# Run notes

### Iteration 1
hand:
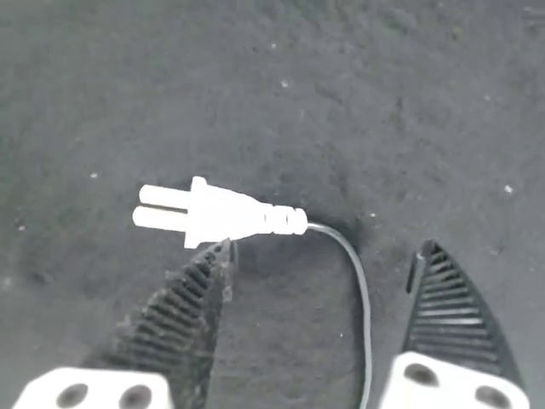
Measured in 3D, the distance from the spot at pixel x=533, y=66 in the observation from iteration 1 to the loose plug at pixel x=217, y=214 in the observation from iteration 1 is 4.3 inches.
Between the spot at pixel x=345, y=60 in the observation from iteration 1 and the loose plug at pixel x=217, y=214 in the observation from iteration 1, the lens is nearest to the spot at pixel x=345, y=60 in the observation from iteration 1.

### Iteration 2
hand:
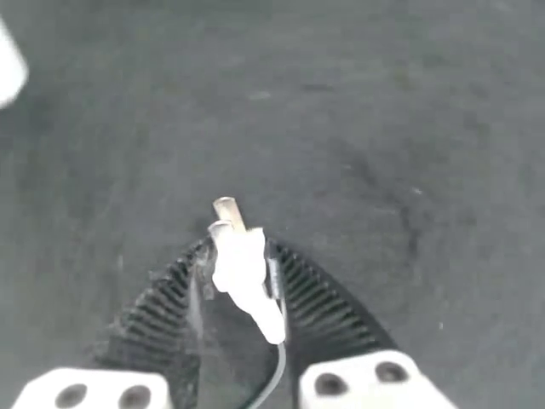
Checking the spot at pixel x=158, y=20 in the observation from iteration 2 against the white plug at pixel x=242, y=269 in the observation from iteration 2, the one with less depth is the spot at pixel x=158, y=20 in the observation from iteration 2.

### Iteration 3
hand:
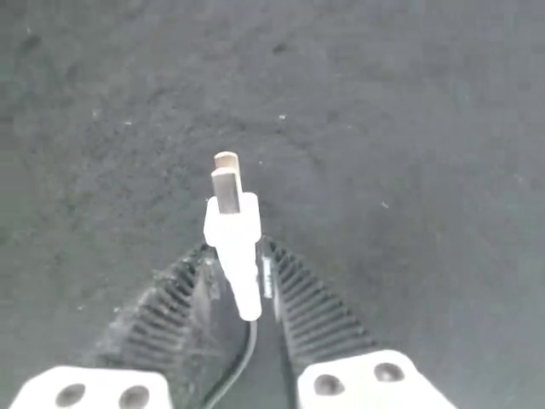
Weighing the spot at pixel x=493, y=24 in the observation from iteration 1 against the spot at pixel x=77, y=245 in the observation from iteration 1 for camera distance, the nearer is the spot at pixel x=493, y=24 in the observation from iteration 1.
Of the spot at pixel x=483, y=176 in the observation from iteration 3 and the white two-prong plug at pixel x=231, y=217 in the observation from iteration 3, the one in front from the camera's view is the white two-prong plug at pixel x=231, y=217 in the observation from iteration 3.

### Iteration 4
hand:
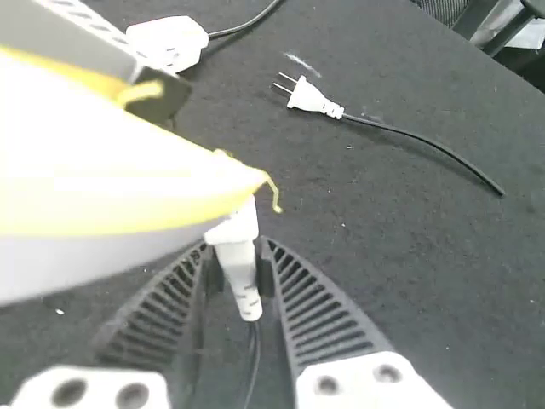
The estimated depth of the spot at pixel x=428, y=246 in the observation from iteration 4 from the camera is 9.4 inches.
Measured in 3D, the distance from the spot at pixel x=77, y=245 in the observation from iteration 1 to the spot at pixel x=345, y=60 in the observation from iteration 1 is 4.3 inches.
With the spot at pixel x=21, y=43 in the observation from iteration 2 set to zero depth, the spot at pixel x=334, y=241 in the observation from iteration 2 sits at 1.2 inches.
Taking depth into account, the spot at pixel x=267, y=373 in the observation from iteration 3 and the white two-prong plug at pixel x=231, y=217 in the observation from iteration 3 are 3.3 inches apart.
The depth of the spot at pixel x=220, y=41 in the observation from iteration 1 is 4.2 inches.
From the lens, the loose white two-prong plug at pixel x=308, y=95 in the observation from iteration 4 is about 10.7 inches away.
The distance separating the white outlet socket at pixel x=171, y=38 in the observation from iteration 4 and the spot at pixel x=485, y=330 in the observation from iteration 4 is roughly 9.9 inches.
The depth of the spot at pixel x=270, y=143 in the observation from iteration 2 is 4.3 inches.
